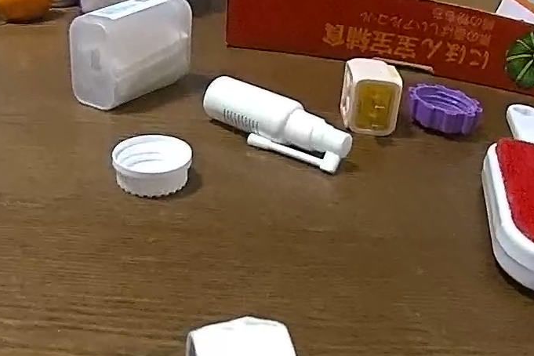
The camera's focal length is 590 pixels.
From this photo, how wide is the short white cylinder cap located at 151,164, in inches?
About 1.5 in, judging by the image.
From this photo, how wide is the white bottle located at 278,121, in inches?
About 1.3 in, judging by the image.
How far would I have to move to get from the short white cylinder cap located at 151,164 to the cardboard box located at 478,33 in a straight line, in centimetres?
Straight line: 34.4 cm.
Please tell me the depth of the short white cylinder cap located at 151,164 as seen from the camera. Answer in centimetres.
28.9 cm or so.
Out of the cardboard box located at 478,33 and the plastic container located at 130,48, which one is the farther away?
The cardboard box lies farther out.
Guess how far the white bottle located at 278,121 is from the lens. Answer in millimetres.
332 mm from the camera.
